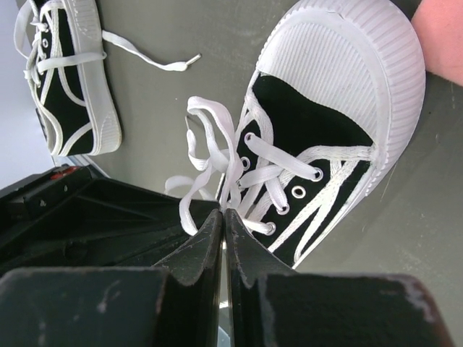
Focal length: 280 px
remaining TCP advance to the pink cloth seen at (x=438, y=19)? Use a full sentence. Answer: For the fingertips to be even with the pink cloth, the arm must advance 2.0in.
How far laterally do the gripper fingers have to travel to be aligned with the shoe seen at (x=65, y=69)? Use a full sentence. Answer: Measured sideways from the fingers, the position of the shoe seen at (x=65, y=69) is 6.9in to the left.
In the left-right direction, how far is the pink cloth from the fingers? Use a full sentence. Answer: For the fingers to line up with the pink cloth, the hand should shift 3.7in to the right.
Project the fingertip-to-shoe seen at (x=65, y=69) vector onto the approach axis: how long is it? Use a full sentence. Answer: The forward distance from the fingertips along the tool axis to the shoe seen at (x=65, y=69) is 8.1in.
